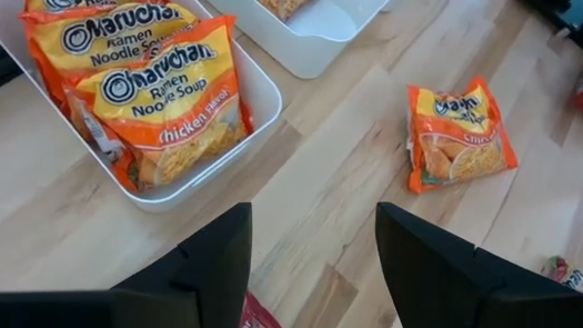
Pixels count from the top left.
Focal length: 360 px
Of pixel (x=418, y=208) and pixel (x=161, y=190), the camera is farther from pixel (x=418, y=208).
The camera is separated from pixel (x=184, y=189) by 241 mm.
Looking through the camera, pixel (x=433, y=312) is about 76 mm away.
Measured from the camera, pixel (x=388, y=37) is 466 mm away.
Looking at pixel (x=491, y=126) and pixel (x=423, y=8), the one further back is pixel (x=423, y=8).
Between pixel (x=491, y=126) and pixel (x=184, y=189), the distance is 340 mm.
